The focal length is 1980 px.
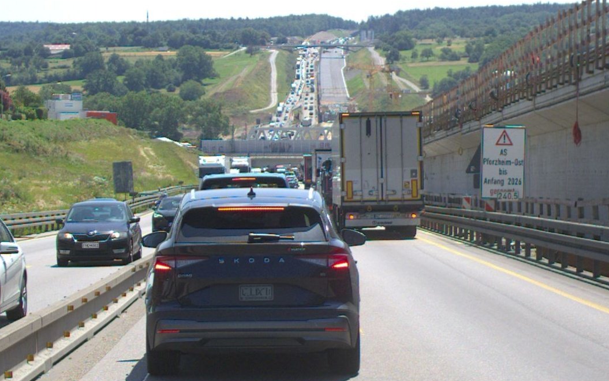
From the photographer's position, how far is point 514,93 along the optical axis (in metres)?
73.3

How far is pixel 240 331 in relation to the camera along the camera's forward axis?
15.6 m

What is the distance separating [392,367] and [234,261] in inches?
101

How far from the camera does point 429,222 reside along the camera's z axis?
64222 mm

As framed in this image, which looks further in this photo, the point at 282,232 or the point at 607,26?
the point at 607,26

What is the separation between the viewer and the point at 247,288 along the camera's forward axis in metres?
15.7

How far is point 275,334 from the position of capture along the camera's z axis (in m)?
15.6

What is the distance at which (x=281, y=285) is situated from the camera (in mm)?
15701

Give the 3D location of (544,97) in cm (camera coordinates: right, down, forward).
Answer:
(794, -304, 6582)

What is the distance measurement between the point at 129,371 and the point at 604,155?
142 ft

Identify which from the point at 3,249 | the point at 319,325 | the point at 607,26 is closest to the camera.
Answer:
the point at 319,325

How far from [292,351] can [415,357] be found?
9.89 ft

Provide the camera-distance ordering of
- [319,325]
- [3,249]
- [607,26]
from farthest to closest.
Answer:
[607,26] > [3,249] > [319,325]

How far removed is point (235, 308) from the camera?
15722 mm

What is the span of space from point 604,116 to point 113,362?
134 ft

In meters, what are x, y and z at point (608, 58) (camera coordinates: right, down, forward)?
(7.76, -3.35, 50.77)

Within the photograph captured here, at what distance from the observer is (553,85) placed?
61755 millimetres

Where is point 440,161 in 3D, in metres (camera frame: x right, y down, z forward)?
(4.22, -0.90, 61.29)

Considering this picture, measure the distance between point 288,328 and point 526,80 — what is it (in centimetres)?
5598

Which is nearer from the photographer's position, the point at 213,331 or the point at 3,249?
the point at 213,331

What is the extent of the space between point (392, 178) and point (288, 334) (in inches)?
1818

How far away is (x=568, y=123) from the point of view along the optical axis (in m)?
65.7
